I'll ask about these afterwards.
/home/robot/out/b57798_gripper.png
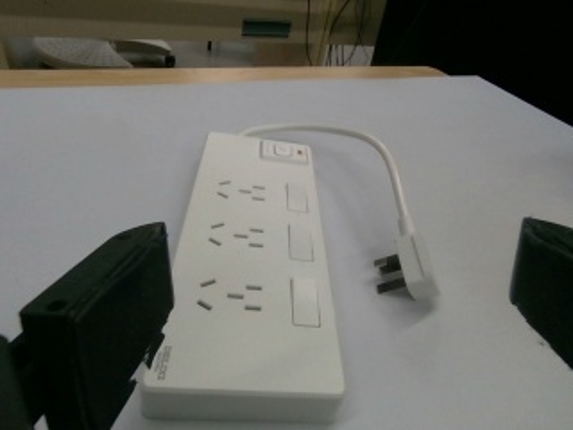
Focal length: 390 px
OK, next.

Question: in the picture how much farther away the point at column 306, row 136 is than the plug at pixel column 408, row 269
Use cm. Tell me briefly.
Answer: Roughly 16 centimeters.

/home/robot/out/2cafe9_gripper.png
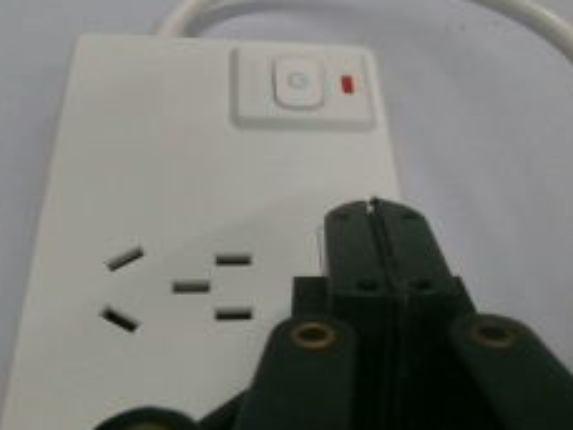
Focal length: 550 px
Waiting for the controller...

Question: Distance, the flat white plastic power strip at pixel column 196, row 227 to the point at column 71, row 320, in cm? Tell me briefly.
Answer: Somewhere around 3 centimeters.

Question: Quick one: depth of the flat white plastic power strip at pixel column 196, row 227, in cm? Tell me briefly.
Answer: Maybe 12 centimeters.

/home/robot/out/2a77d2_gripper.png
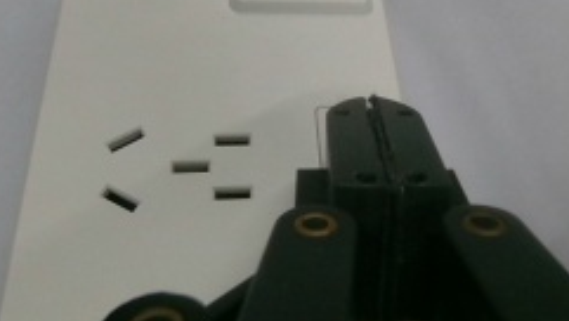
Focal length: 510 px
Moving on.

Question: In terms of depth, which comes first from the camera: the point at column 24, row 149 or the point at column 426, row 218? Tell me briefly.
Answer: The closer one is the point at column 426, row 218.

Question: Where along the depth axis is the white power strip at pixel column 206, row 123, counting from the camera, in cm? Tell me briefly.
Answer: Depth: 12 centimeters.

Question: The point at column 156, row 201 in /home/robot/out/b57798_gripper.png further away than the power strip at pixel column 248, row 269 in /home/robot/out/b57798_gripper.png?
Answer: yes

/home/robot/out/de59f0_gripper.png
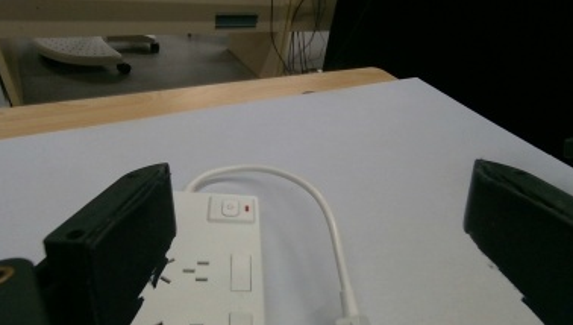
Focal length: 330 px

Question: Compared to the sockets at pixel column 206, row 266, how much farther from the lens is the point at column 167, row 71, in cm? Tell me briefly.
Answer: The point at column 167, row 71 is farther by 156 centimeters.

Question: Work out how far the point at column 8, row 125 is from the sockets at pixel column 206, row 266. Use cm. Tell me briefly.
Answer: Somewhere around 31 centimeters.

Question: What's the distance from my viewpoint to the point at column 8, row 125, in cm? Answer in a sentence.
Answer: The camera is 36 centimeters from the point at column 8, row 125.

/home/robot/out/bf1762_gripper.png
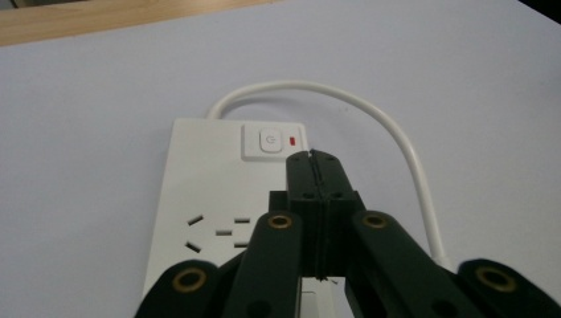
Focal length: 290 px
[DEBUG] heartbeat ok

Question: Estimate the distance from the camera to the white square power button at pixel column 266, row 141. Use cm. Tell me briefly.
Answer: About 18 centimeters from the camera.

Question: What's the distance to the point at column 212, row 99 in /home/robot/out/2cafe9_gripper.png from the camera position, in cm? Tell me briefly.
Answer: Around 14 centimeters.

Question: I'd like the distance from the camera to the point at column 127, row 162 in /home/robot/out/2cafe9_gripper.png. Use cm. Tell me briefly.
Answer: 13 centimeters.

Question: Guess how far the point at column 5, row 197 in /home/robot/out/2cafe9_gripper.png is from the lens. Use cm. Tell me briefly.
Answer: Roughly 15 centimeters from the viewpoint.

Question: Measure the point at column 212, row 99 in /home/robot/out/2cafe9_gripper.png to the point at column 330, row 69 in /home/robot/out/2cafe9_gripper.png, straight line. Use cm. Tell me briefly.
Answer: It comes to 3 centimeters.

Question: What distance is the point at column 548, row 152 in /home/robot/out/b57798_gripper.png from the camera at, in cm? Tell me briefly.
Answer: About 48 centimeters.

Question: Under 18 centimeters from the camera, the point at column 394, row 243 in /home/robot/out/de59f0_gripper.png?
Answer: no

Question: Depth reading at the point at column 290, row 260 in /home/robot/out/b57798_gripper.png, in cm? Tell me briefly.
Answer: 22 centimeters from the camera.

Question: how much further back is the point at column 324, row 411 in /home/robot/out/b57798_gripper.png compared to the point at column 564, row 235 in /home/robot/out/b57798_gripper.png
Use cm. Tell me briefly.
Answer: By about 9 centimeters.

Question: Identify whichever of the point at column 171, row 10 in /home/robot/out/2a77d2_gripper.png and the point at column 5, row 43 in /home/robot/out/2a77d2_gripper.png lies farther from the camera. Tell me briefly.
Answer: Looks like the point at column 5, row 43 in /home/robot/out/2a77d2_gripper.png.

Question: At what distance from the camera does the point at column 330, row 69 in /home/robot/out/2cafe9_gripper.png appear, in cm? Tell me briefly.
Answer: That's 15 centimeters.

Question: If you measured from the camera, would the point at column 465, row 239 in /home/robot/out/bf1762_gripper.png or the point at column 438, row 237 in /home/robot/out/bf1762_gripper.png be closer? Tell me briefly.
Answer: That's the point at column 438, row 237 in /home/robot/out/bf1762_gripper.png.

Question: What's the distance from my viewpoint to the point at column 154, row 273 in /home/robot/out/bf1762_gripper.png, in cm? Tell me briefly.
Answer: Somewhere near 13 centimeters.

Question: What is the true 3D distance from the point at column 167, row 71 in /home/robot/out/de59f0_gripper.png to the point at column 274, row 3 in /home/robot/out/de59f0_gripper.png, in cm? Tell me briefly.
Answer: Roughly 69 centimeters.

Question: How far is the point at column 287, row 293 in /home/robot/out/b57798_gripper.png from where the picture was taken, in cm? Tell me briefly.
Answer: 20 centimeters.

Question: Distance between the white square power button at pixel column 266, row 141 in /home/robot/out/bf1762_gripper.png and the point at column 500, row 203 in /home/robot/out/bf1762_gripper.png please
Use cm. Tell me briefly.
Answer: Just about 18 centimeters.

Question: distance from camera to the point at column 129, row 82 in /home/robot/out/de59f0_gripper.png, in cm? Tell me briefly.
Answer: The depth is 163 centimeters.

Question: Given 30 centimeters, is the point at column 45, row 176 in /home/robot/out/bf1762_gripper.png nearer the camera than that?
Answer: yes

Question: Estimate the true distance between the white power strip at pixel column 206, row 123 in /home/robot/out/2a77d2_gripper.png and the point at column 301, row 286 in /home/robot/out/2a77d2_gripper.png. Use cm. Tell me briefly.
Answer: Roughly 6 centimeters.

